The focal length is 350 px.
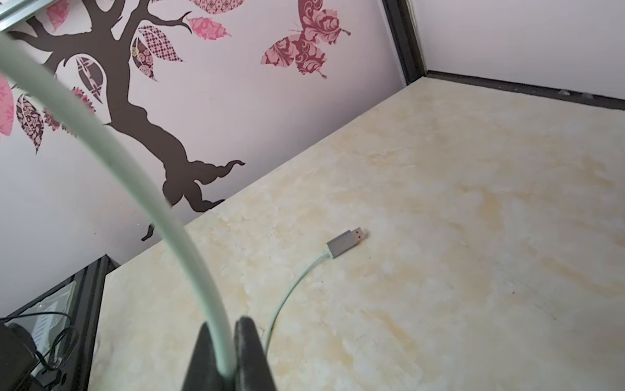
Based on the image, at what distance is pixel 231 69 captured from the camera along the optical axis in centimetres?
62.9

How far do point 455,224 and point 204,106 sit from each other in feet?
1.45

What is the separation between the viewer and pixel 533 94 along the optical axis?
57.6 centimetres

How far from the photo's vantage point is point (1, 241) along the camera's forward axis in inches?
22.19

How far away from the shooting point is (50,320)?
0.55 meters

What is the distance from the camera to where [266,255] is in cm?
50.1

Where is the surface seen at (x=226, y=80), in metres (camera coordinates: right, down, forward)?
(-0.163, -0.206, 0.632)

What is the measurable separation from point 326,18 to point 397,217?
15.89 inches

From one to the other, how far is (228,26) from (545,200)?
1.651ft

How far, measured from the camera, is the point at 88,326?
51.2 cm

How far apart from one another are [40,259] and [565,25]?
0.91 m

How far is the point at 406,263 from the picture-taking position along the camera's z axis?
1.388 feet

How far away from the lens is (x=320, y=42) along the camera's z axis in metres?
0.68

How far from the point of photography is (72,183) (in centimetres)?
57.9

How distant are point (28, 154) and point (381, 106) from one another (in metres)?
0.66

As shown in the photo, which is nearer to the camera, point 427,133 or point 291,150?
point 427,133

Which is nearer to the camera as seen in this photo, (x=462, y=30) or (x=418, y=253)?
(x=418, y=253)

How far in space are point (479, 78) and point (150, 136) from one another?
59.4 centimetres

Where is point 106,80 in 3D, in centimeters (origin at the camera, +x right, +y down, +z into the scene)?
(-36.2, -18.7, 53.7)

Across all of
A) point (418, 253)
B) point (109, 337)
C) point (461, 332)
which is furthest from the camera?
point (109, 337)

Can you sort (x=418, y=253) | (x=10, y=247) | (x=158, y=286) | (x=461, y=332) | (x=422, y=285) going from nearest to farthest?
(x=461, y=332) < (x=422, y=285) < (x=418, y=253) < (x=158, y=286) < (x=10, y=247)

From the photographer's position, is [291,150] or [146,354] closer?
[146,354]

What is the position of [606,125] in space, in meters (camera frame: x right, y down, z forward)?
(0.317, -0.081, 0.477)
